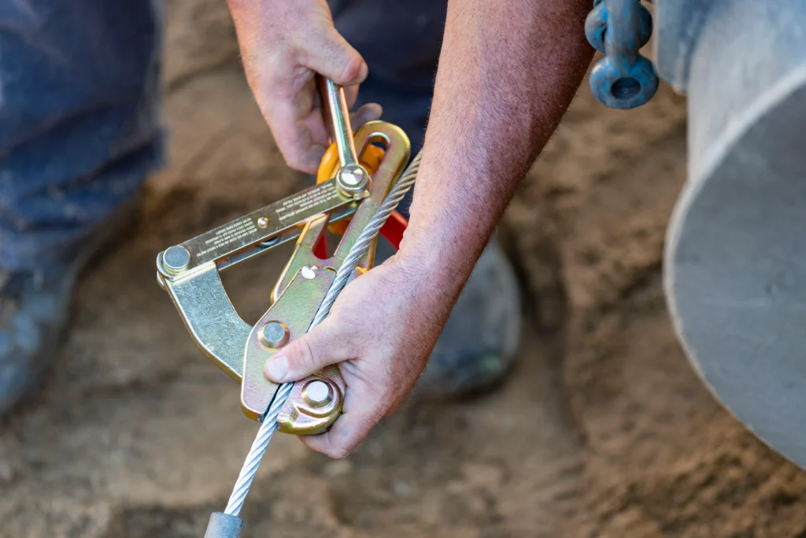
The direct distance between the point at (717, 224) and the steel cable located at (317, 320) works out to 12 in.
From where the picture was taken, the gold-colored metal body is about 38 in away.
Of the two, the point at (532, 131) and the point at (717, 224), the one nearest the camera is the point at (717, 224).
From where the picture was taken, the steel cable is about 38 in away.
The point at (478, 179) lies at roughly 39 in from the camera.
